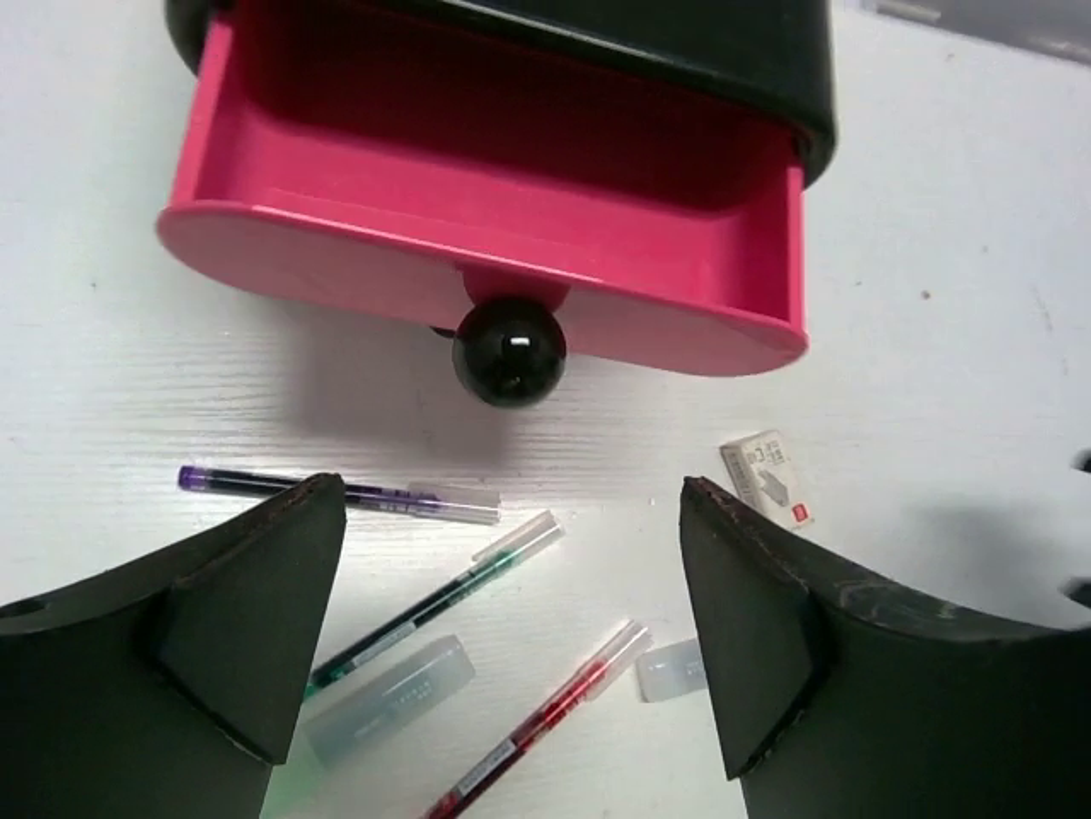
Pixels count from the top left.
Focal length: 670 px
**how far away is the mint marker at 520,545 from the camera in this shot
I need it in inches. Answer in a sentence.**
The camera sees the mint marker at 520,545 at a depth of 12.8 in.

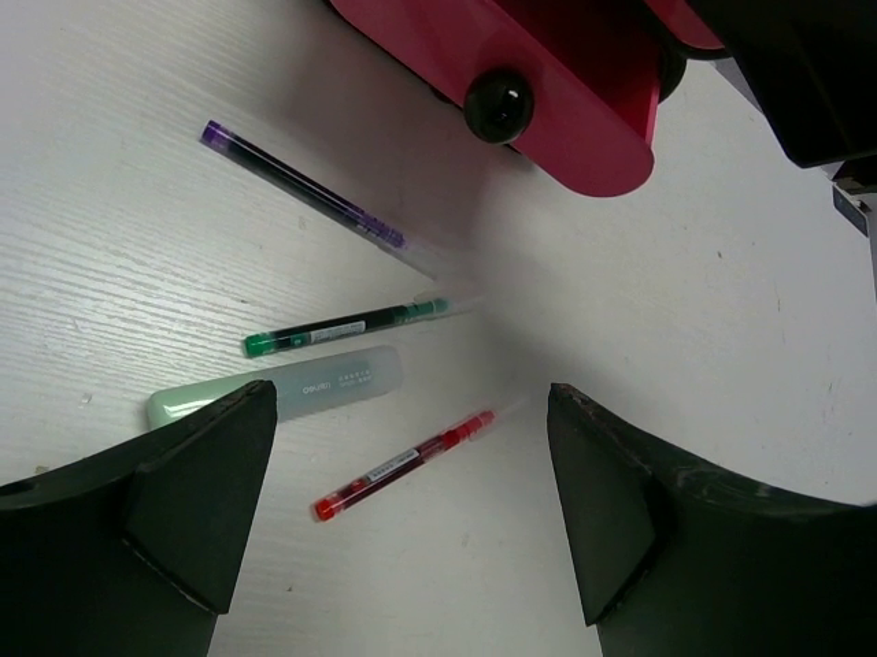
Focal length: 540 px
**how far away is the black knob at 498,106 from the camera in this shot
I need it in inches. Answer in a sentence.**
The camera sees the black knob at 498,106 at a depth of 8.8 in.

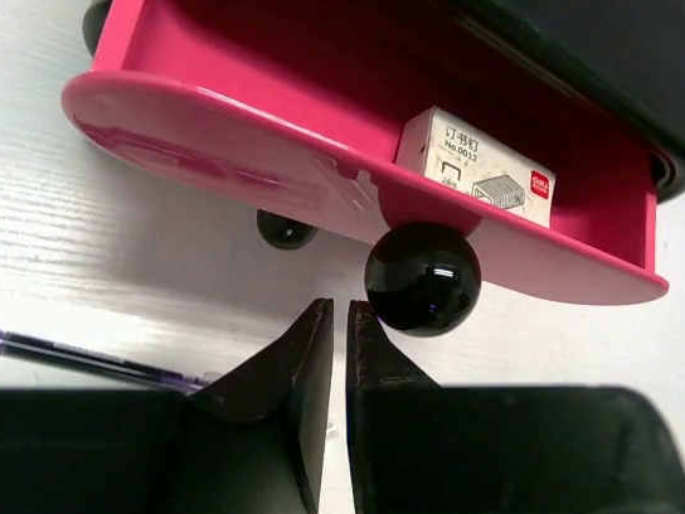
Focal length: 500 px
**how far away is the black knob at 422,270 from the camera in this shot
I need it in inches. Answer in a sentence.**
The camera sees the black knob at 422,270 at a depth of 4.6 in.

